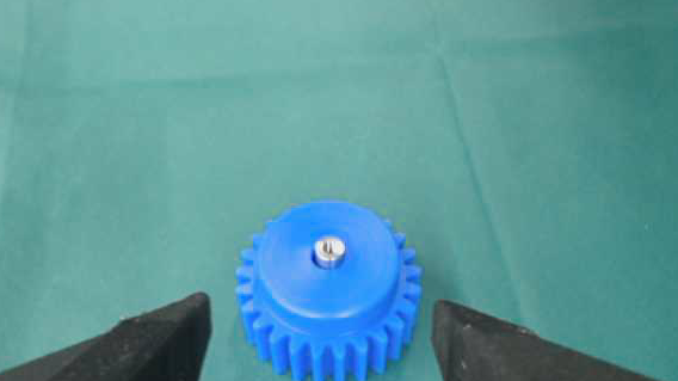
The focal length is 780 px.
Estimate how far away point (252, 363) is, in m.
0.341
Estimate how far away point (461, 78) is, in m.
0.433
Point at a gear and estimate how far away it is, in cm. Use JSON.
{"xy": [327, 290], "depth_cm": 30.9}
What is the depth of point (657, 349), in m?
0.340
